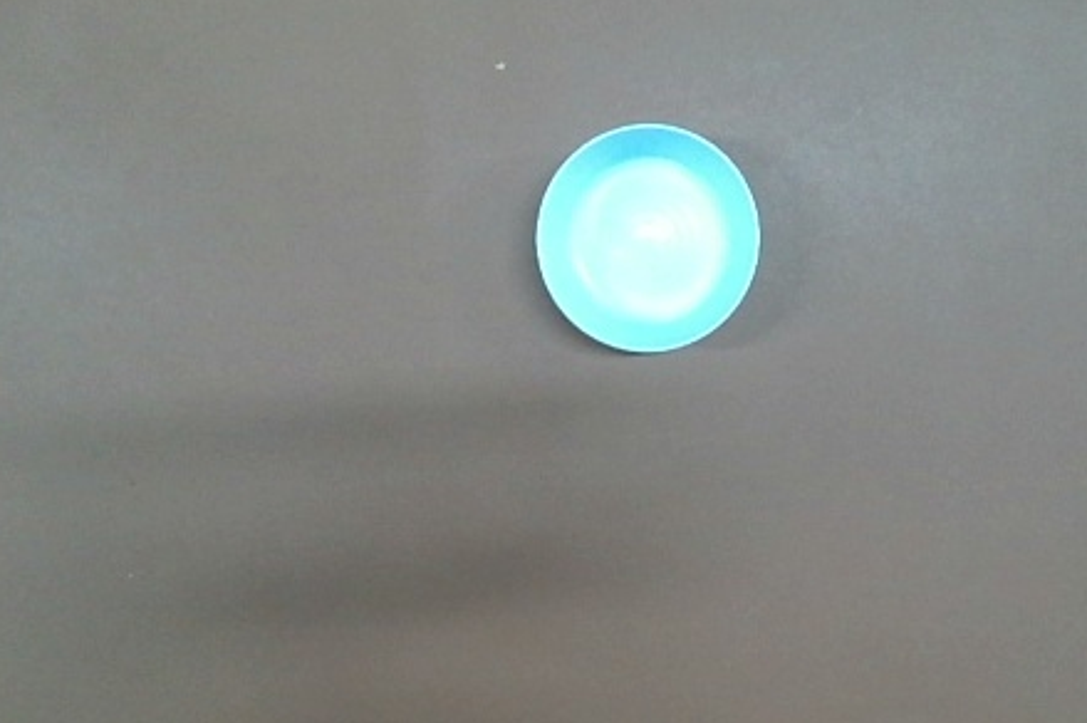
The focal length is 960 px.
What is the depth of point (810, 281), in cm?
55.4
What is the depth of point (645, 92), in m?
0.538
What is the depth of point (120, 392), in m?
0.581
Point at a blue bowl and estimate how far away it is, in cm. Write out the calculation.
Location: (647, 236)
Opposite edges: (648, 125), (648, 352)
Apparent span = 352 - 125 = 227 px
Real span ≈ 12.5 cm
Distance from the camera = focal length * real span / apparent span = 960 * 12.5 / 227 = 52.9 cm
